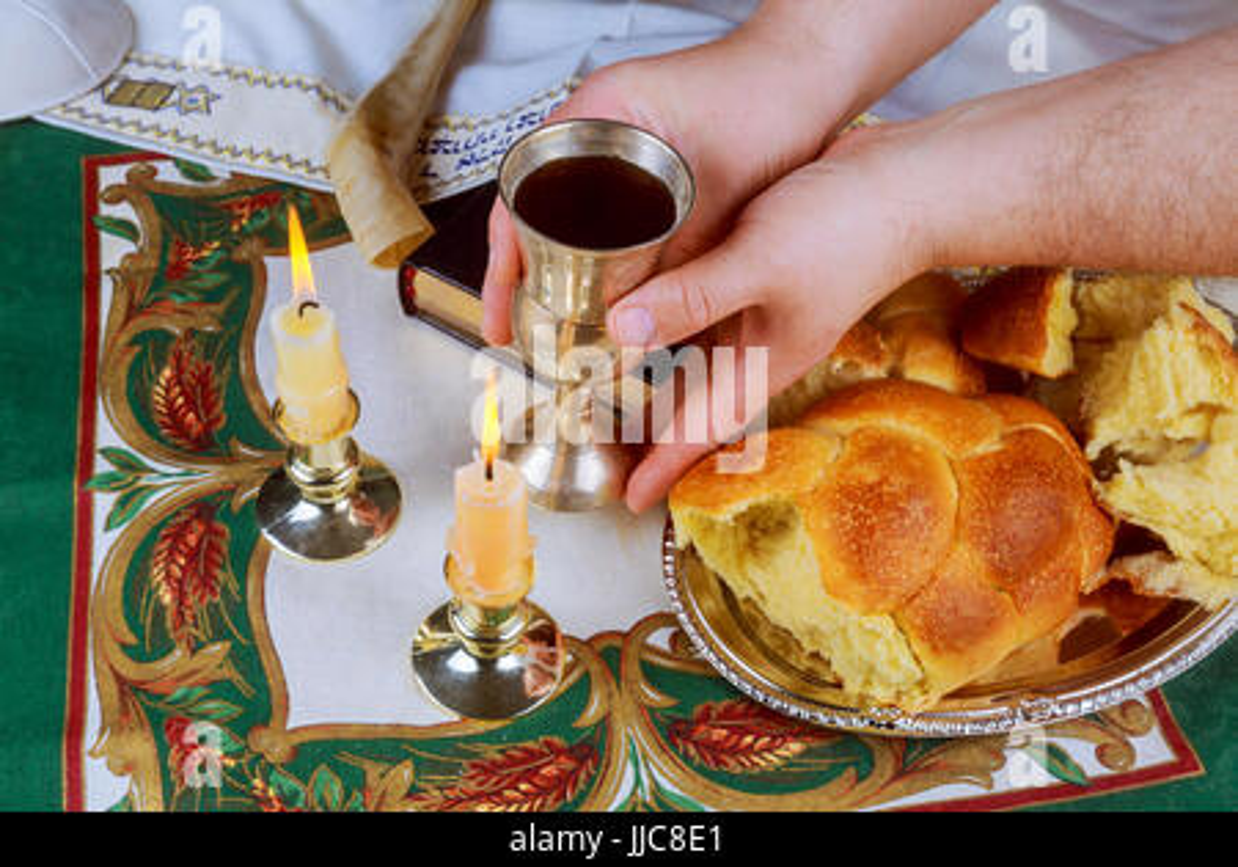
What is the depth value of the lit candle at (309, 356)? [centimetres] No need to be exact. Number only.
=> 65
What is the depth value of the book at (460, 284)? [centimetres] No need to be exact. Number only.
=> 75
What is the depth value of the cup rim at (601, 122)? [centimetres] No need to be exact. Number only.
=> 64
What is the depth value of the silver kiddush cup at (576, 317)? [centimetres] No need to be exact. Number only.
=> 65
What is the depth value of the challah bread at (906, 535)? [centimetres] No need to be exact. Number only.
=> 64
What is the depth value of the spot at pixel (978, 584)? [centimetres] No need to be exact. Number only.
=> 64
